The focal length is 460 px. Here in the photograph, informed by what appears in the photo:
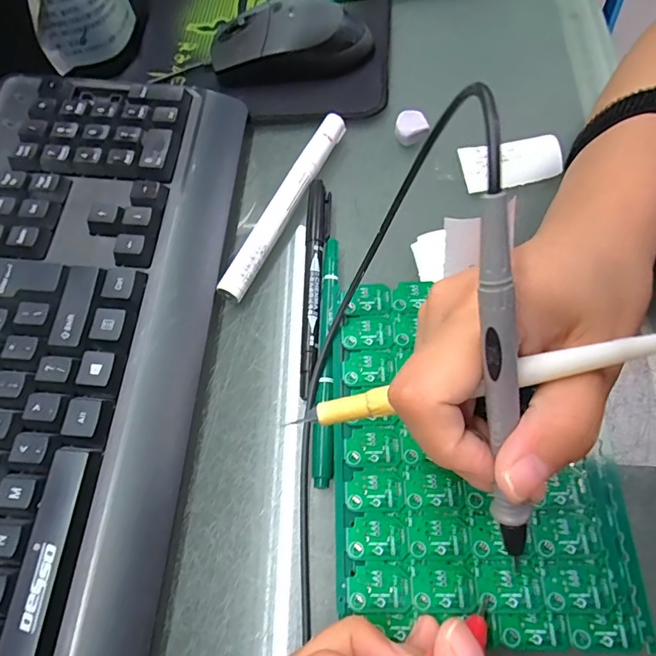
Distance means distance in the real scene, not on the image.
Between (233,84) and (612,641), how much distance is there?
387 millimetres

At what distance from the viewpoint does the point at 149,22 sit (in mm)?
398

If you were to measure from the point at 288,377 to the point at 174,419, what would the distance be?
0.060m

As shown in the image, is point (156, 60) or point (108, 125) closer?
point (108, 125)

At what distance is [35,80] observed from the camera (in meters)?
0.314

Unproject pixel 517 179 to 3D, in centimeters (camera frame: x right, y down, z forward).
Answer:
(11.5, -8.9, 29.1)

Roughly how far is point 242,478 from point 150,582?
0.058 m

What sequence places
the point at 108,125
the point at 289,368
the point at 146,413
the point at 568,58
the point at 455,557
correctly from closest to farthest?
the point at 455,557, the point at 146,413, the point at 289,368, the point at 108,125, the point at 568,58

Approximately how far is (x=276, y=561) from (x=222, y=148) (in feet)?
0.824

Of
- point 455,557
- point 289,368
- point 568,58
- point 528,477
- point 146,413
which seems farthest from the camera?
point 568,58

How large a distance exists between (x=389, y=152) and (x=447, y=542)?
241 mm

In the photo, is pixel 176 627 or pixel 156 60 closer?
pixel 176 627

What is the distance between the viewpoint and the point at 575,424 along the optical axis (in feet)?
0.451

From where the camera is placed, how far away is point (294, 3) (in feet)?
1.091

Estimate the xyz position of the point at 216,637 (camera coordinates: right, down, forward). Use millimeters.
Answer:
(-49, 135, 191)

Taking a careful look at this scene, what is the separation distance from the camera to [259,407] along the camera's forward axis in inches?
9.40

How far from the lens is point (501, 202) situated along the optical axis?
0.400ft

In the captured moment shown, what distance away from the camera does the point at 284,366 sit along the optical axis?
0.805 feet

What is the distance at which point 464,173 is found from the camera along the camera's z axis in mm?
301

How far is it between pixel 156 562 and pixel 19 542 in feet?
0.182

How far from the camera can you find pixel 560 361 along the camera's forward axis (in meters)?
0.147

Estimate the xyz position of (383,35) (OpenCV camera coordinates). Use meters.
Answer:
(0.041, -0.216, 0.364)

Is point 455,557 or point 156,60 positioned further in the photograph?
point 156,60
